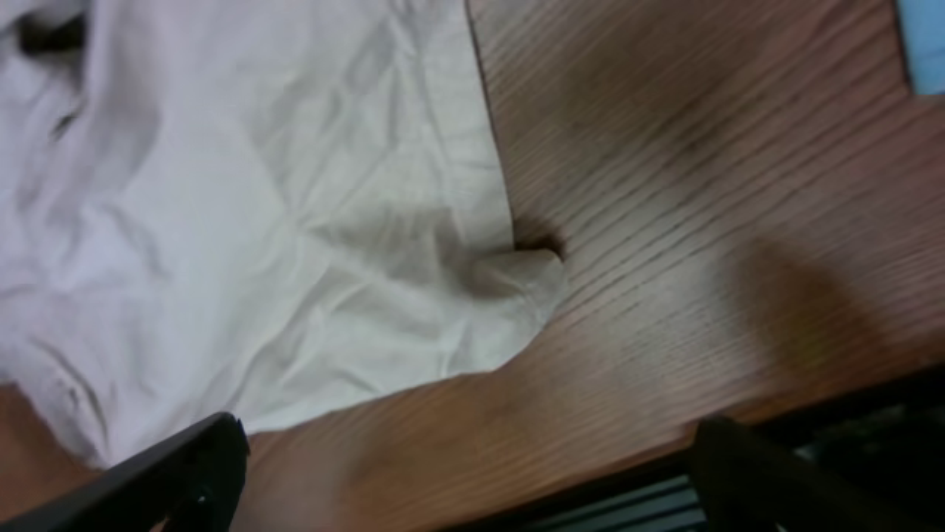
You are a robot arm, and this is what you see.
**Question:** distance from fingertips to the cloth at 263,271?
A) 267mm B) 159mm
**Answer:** A)

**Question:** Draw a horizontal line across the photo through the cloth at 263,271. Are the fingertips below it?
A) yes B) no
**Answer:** A)

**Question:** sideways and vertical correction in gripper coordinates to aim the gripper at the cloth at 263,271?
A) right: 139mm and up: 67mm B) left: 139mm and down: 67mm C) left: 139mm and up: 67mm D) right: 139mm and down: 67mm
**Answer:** B)

